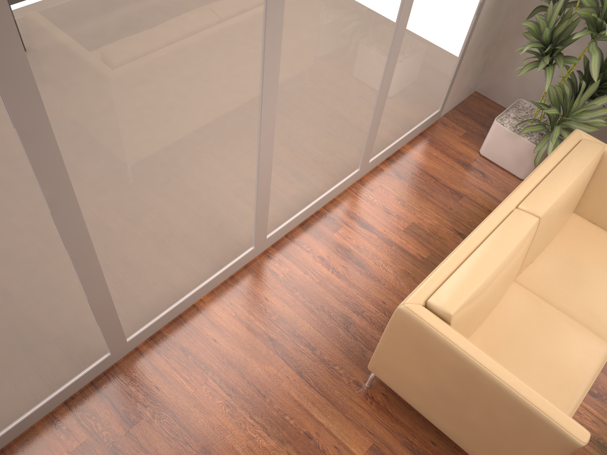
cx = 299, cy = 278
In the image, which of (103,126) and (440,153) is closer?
(103,126)

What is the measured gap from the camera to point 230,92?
6.95 ft

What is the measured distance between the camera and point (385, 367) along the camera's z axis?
2.56 meters

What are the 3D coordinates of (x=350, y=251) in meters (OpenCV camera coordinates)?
(0.32, -0.17, 3.37)

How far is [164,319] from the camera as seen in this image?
2851 mm

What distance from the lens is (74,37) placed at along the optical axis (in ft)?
4.83

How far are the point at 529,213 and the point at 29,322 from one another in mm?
2301

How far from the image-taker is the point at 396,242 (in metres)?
3.45

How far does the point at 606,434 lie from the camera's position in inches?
111

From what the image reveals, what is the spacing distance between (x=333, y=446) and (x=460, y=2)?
2736 mm

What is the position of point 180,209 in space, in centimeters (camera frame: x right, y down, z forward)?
(-54, -31, 235)

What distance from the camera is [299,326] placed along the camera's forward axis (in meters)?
3.01

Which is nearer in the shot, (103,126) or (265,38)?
(103,126)

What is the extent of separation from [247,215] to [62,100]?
1363 mm

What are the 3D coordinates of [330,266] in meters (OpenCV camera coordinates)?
(0.19, -0.07, 3.28)

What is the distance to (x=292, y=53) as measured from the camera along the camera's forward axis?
2.27 meters

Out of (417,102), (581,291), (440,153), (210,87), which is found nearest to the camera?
(210,87)

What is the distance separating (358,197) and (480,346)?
58.4 inches

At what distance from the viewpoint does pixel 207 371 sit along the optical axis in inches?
110

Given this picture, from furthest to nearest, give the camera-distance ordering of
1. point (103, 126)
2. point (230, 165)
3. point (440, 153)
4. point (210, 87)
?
point (440, 153), point (230, 165), point (210, 87), point (103, 126)

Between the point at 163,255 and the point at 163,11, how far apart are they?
113 cm

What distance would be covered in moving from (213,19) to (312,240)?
175cm

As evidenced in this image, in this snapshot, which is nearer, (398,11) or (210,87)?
(210,87)
